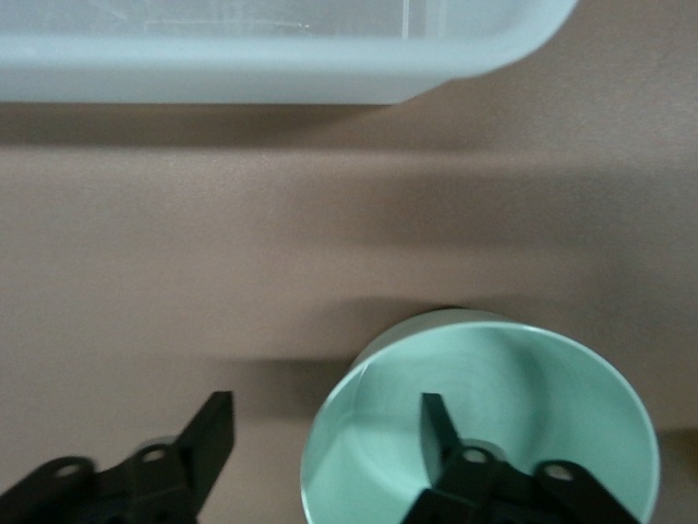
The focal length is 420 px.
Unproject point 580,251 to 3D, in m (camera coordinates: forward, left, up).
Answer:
(0.168, -0.091, 0.006)

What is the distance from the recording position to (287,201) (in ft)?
0.543

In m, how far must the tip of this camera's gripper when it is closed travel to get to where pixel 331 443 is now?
0.015

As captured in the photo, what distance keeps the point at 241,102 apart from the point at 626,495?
19.9cm

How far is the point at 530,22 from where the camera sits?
0.206 feet

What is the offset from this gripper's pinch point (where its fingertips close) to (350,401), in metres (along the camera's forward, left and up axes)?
(0.020, -0.010, 0.004)

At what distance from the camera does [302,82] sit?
4.33 inches

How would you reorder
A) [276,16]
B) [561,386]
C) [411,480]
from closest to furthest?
1. [276,16]
2. [561,386]
3. [411,480]

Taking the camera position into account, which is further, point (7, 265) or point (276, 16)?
point (7, 265)

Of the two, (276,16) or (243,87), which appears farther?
(276,16)

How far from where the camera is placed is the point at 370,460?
19.2 centimetres

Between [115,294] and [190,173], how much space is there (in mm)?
62

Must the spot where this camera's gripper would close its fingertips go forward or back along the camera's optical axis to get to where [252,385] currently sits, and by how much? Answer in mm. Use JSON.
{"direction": "forward", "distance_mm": 21}

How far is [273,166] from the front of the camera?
0.162 metres

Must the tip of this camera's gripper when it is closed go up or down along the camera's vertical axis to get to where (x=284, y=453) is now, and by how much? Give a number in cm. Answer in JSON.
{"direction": "down", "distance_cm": 2.3}

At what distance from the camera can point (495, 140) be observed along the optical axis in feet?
0.521

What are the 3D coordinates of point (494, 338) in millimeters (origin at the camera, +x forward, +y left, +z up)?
(177, -60, -30)

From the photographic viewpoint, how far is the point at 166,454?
0.112 metres

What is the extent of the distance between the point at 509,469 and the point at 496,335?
71 mm

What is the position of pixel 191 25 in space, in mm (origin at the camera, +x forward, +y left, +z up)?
(152, 58, 87)

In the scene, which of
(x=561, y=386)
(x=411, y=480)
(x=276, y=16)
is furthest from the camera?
(x=411, y=480)

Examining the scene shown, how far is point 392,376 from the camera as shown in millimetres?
183

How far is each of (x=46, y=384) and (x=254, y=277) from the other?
0.109 m

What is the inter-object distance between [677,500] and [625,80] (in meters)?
0.188

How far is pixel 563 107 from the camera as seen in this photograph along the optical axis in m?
0.156

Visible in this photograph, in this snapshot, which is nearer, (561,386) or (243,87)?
(243,87)

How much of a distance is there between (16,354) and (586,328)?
0.246 metres
